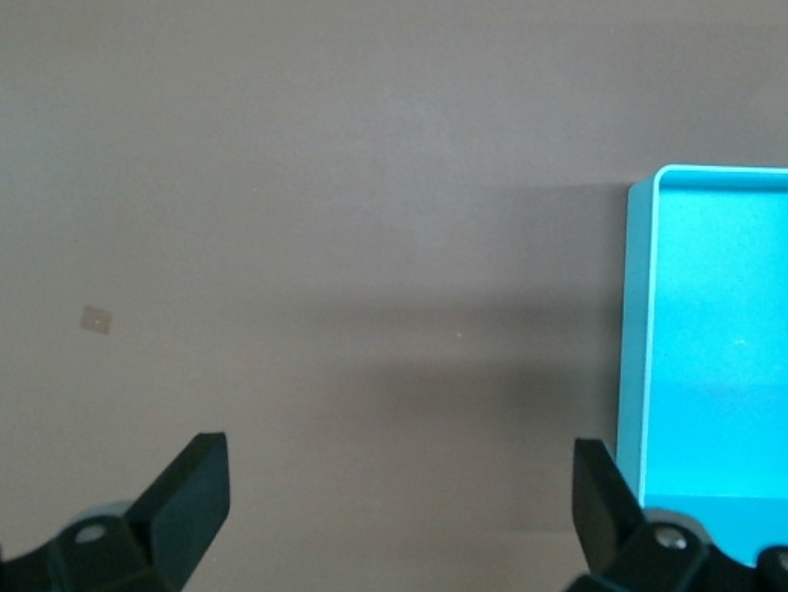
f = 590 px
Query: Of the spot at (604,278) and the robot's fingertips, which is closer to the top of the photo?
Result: the spot at (604,278)
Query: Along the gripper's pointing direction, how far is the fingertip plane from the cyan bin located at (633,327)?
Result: around 34.0 cm
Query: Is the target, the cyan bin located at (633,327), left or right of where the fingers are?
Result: right
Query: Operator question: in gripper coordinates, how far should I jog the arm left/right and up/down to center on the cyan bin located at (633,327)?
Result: 17.7 cm right, 5.8 cm down
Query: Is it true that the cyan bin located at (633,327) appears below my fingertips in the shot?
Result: no
